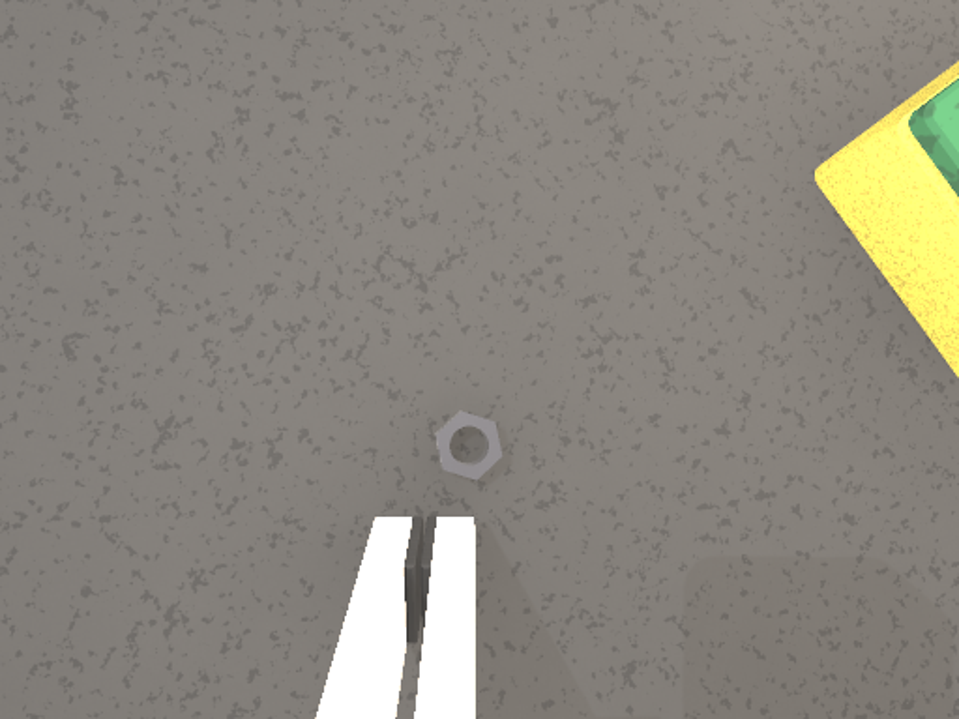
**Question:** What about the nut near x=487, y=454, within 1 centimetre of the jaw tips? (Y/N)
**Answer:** N

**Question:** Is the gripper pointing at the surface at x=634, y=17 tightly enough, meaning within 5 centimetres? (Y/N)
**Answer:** N

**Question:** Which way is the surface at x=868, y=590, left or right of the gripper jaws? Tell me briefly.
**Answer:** Easy: right.

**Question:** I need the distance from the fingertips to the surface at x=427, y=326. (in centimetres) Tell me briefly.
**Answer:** 4.8 centimetres from the fingertips.

